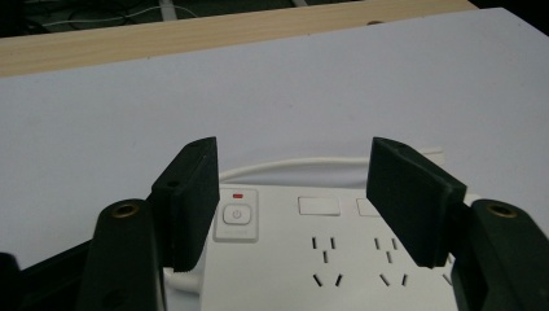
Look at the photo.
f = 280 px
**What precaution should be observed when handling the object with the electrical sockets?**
Keep it dry and avoid the socket openings.

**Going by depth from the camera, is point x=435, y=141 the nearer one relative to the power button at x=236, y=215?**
nope

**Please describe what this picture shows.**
The picture shows the two open black jaws of a gripper above a white power strip with a switch and several sockets, resting on a pale surface with a wooden edge behind it.

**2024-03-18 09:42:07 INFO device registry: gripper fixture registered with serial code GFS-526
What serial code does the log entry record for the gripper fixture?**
The log entry records the serial code GFS-526.

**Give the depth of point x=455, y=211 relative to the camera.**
76 millimetres

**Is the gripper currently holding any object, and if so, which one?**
The gripper does not appear to be holding anything, as its jaws are open.

